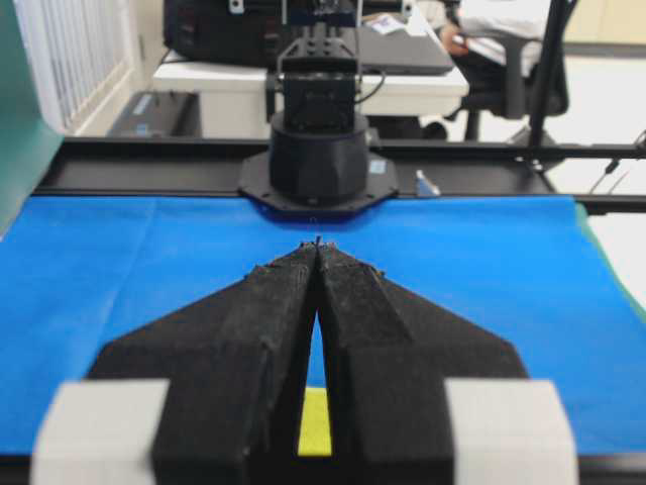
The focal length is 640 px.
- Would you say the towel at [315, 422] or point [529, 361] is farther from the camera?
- point [529, 361]
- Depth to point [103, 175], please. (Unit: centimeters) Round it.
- 89 cm
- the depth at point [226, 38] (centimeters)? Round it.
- 140 cm
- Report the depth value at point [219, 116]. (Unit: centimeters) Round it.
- 142 cm
